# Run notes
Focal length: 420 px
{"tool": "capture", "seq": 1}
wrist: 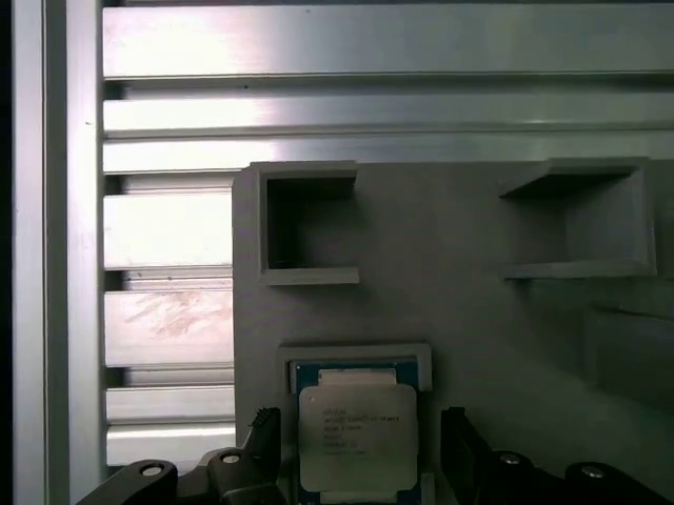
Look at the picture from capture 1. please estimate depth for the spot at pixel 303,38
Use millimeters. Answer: Approx. 175 millimeters.
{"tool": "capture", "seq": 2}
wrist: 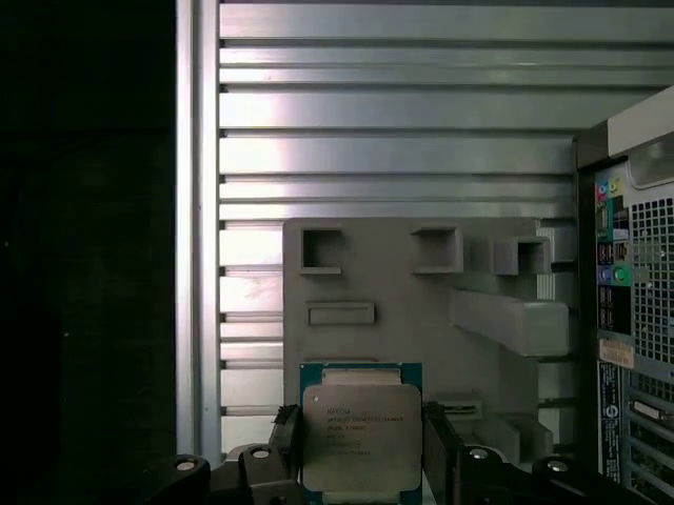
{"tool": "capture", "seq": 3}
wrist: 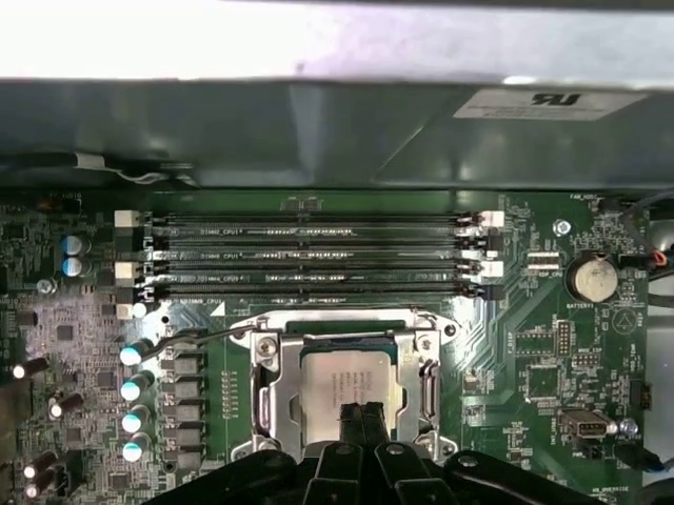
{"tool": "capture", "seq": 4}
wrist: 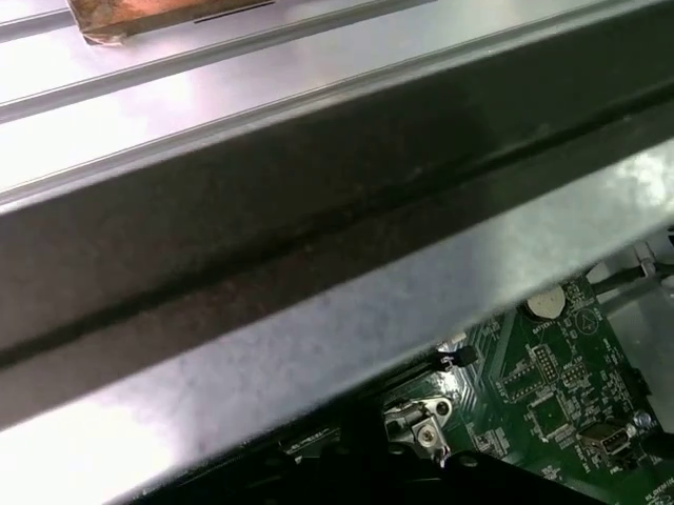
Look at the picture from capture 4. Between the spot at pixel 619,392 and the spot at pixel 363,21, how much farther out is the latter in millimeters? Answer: Approx. 38 millimeters.
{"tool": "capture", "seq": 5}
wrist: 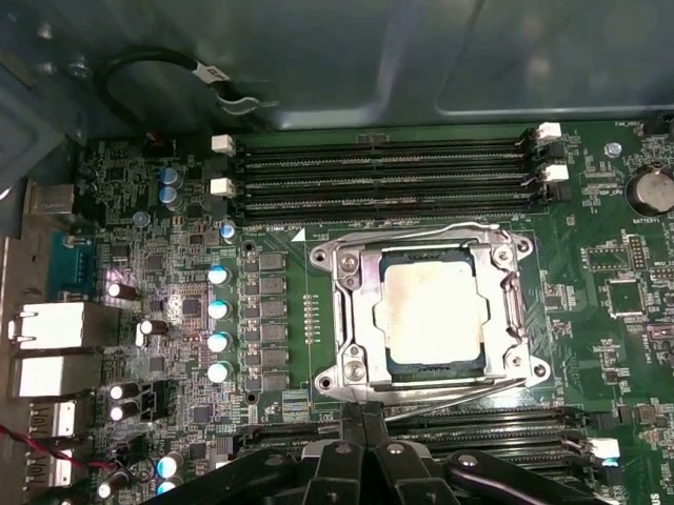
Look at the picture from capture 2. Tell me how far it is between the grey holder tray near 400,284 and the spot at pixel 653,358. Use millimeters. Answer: Approx. 185 millimeters.
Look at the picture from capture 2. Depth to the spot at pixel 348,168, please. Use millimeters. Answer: Approx. 361 millimeters.
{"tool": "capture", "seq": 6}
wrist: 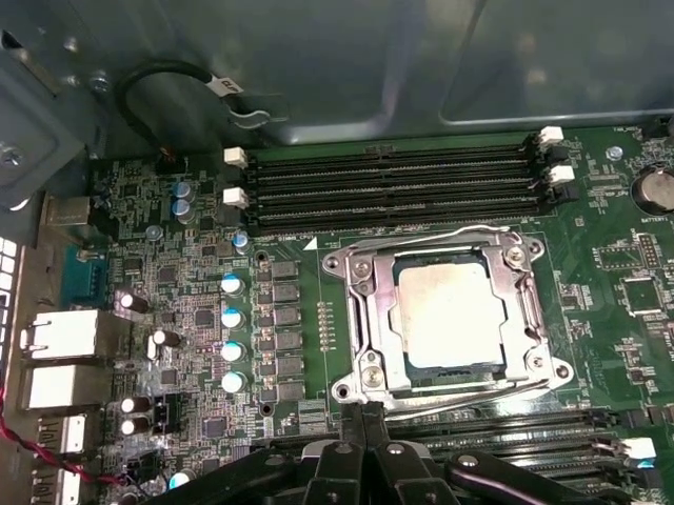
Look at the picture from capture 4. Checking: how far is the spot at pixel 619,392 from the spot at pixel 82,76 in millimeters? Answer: Approx. 302 millimeters.
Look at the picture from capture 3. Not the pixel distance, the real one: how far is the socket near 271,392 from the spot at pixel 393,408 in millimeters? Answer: Approx. 54 millimeters.
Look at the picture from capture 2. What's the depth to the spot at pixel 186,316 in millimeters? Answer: Approx. 353 millimeters.
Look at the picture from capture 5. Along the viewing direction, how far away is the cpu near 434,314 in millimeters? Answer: Approx. 181 millimeters.
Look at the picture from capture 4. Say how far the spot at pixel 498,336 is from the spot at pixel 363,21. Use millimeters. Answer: Approx. 186 millimeters.
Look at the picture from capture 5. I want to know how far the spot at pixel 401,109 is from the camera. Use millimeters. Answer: Approx. 196 millimeters.
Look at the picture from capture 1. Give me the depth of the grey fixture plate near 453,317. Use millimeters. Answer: Approx. 167 millimeters.
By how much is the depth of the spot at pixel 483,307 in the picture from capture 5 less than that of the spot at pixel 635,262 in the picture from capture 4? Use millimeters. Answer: 47 millimeters.
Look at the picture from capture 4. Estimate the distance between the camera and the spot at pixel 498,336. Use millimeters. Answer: Approx. 192 millimeters.
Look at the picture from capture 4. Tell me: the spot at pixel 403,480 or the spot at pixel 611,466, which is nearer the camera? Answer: The spot at pixel 403,480.
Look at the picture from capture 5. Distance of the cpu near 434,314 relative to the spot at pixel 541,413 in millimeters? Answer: Approx. 63 millimeters.
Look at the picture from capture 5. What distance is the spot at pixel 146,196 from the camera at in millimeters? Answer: Approx. 197 millimeters.
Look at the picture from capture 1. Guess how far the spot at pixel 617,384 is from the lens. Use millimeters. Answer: Approx. 153 millimeters.
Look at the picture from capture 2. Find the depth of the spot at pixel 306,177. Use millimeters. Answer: Approx. 361 millimeters.
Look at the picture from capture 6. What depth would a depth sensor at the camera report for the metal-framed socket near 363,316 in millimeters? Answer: Approx. 181 millimeters.
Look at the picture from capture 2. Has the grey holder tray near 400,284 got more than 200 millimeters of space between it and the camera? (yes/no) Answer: Yes.
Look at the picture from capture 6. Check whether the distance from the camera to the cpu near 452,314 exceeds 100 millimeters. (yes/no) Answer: Yes.
